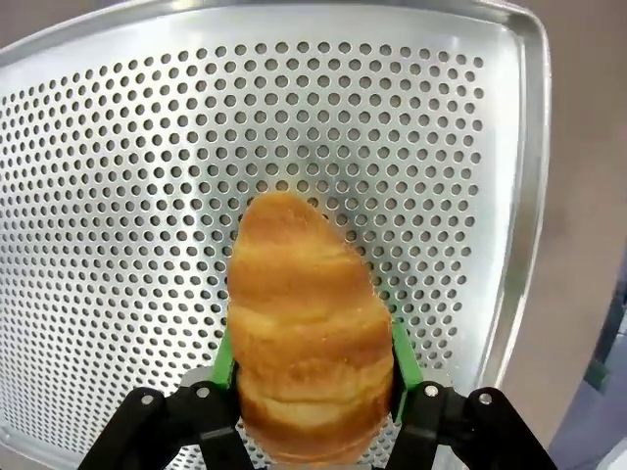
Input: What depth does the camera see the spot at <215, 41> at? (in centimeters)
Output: around 12.2 cm
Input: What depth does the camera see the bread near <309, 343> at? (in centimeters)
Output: around 9.9 cm
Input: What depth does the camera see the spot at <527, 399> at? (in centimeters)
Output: around 18.0 cm
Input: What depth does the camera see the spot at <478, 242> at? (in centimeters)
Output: around 14.8 cm
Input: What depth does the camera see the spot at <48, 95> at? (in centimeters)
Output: around 12.7 cm
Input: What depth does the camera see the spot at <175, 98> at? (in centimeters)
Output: around 12.9 cm
